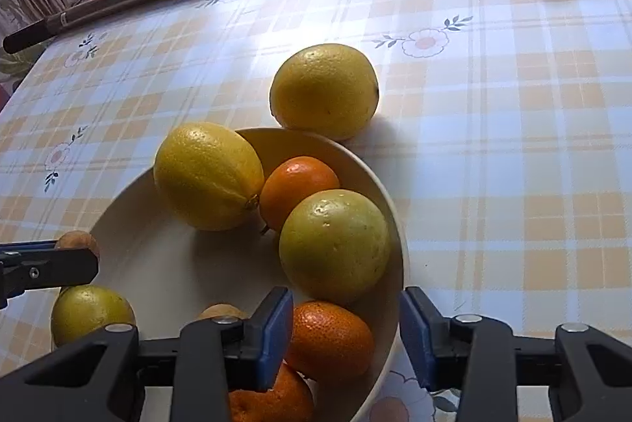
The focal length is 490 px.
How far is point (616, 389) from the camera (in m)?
0.062
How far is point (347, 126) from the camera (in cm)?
25.4
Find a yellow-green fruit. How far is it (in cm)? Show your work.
Pixel: (210, 179)
Edge pixels: (176, 214), (240, 136)
Apparent size = sqrt((240 - 176)^2 + (214 - 136)^2) = 101 px
Real size ≈ 5.1 cm
Distance from the camera = focal length * real size / apparent size = 490 * 5.1 / 101 = 24.7 cm
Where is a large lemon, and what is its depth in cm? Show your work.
Pixel: (325, 88)
Edge pixels: (275, 76), (377, 101)
Apparent size = sqrt((377 - 275)^2 + (101 - 76)^2) = 105 px
Real size ≈ 5.7 cm
Distance from the camera = focal length * real size / apparent size = 490 * 5.7 / 105 = 26.6 cm
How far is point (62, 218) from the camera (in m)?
0.326
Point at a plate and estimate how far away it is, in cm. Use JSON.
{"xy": [170, 270], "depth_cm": 25.9}
